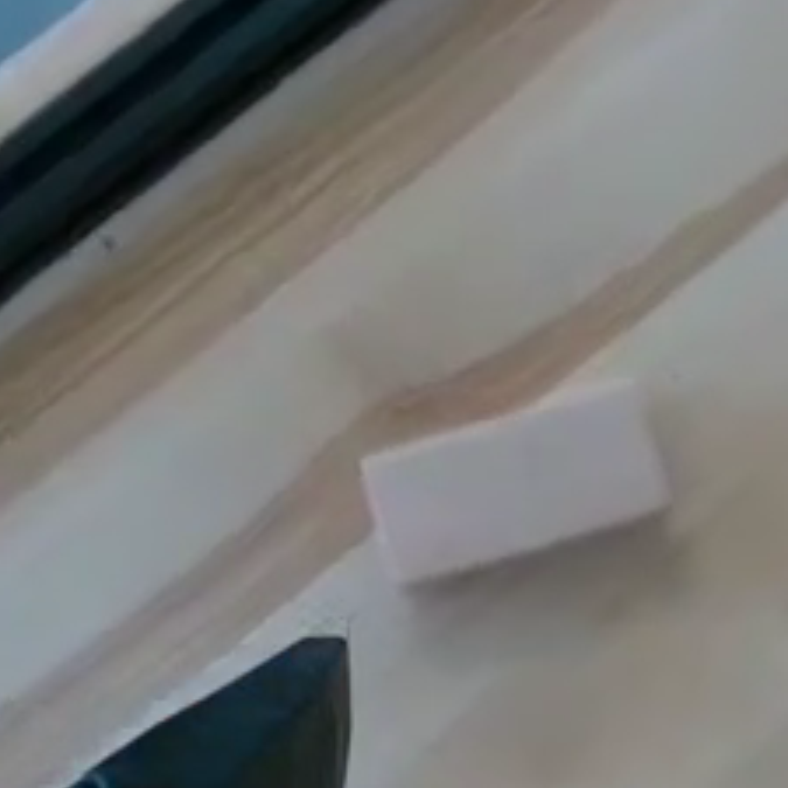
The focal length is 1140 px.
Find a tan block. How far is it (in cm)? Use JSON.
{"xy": [516, 488], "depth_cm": 24.0}
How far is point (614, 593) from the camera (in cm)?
25.3
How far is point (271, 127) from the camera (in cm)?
26.3
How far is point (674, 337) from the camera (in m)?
0.26
